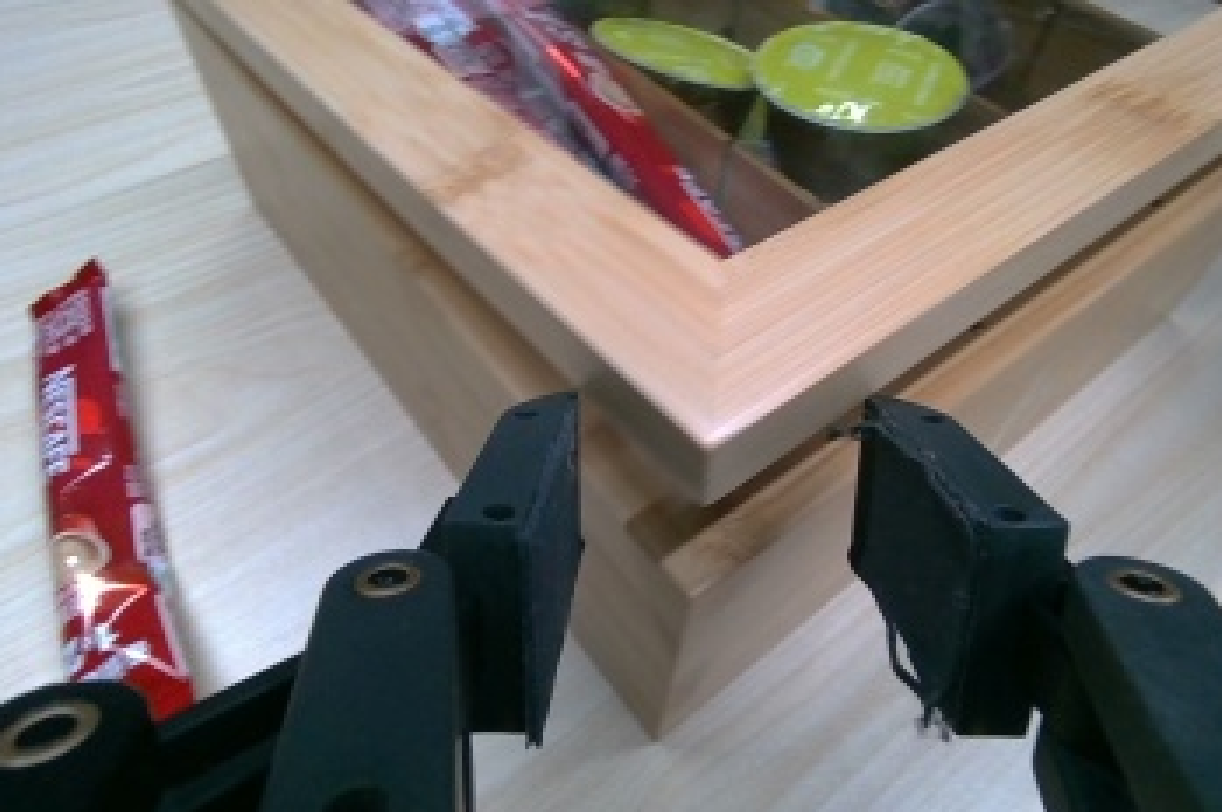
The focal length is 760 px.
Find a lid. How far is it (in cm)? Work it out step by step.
Location: (863, 78)
Edges: (758, 63), (969, 93)
Apparent size = sqrt((969 - 758)^2 + (93 - 63)^2) = 213 px
True size: about 5.2 cm
Distance from the camera = focal length * true size / apparent size = 760 * 5.2 / 213 = 18.6 cm
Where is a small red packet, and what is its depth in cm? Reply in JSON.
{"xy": [120, 638], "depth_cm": 16.1}
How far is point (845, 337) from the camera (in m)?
0.092
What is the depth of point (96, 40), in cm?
32.8
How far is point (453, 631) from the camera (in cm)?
6.1
